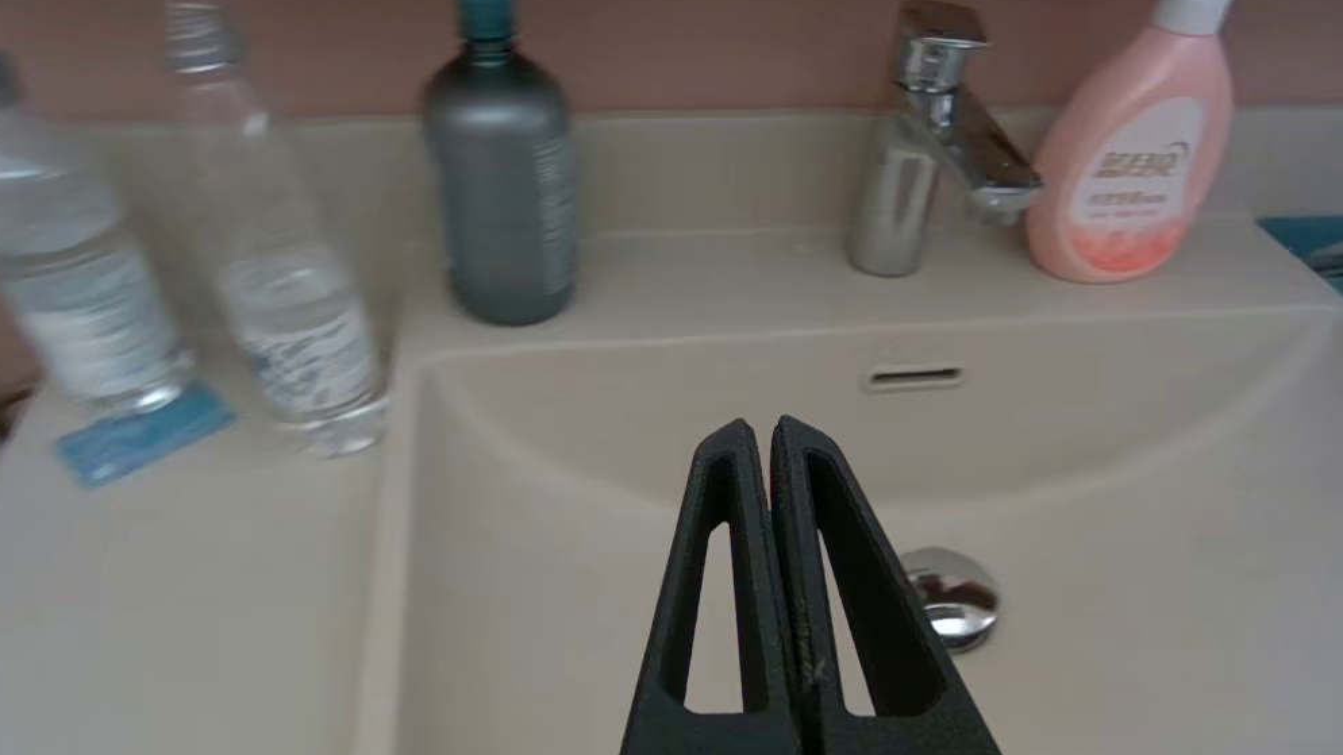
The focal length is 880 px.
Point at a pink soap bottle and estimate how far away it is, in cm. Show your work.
Pixel: (1131, 154)
Opposite edges: (1072, 98), (1217, 171)
Apparent size = √((1217 − 1072)² + (171 − 98)²) = 162 px
True size ≈ 9.7 cm
Depth = focal length × true size / apparent size = 880 × 9.7 / 162 = 52.7 cm
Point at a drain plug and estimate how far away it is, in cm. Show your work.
Pixel: (950, 580)
Opposite edges: (934, 548), (983, 642)
Apparent size = √((983 − 934)² + (642 − 548)²) = 106 px
True size ≈ 6.3 cm
Depth = focal length × true size / apparent size = 880 × 6.3 / 106 = 52.3 cm
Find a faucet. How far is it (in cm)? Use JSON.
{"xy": [938, 134], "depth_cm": 44.8}
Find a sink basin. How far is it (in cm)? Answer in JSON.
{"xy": [1251, 522], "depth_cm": 53.8}
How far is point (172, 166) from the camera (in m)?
0.48
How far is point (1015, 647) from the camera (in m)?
0.49
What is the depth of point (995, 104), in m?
0.54
